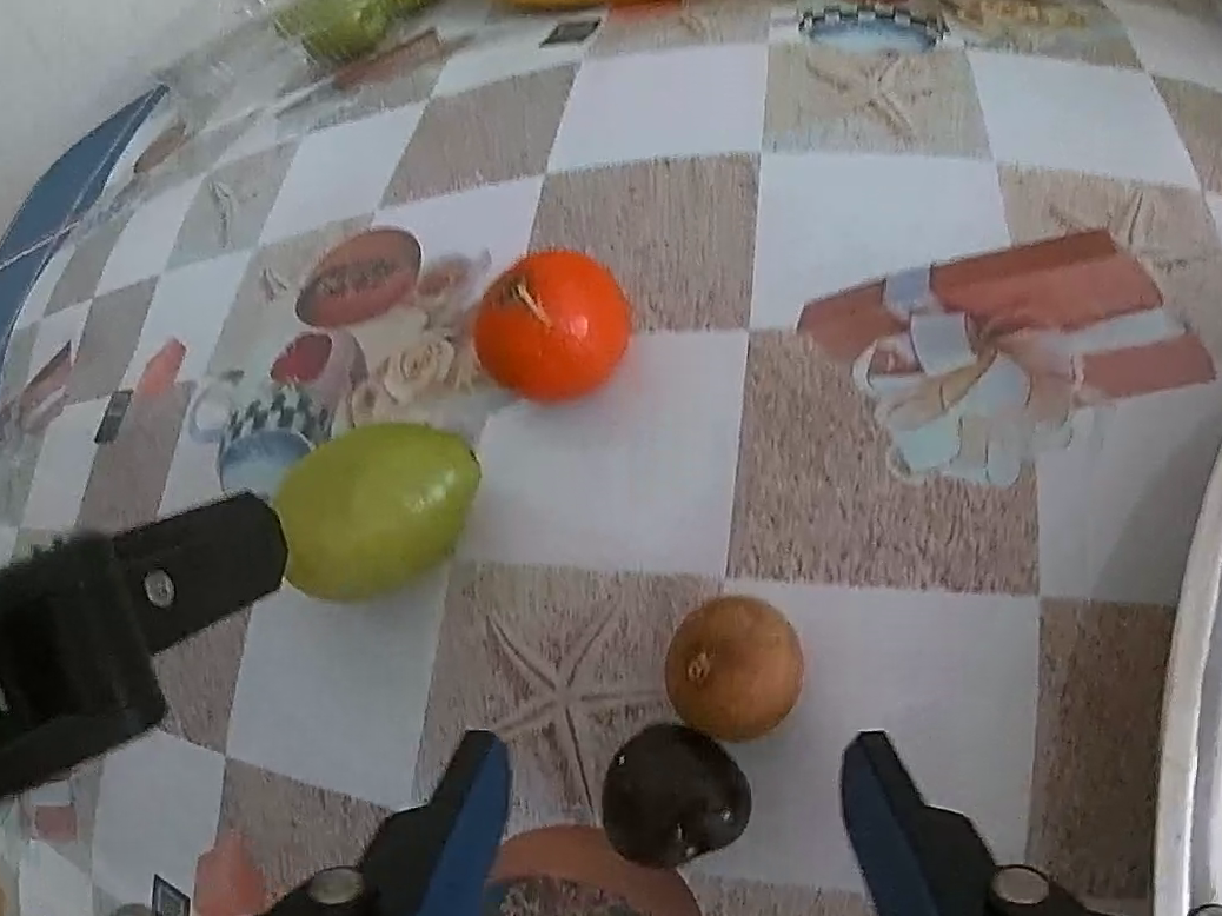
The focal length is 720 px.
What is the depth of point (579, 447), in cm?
17.0
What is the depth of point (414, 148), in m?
0.223
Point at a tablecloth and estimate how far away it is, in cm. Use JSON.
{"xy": [863, 484], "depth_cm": 15.1}
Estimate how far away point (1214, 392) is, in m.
0.134
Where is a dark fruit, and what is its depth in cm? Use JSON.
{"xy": [678, 795], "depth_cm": 12.2}
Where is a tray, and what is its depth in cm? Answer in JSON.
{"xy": [1216, 579], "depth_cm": 9.7}
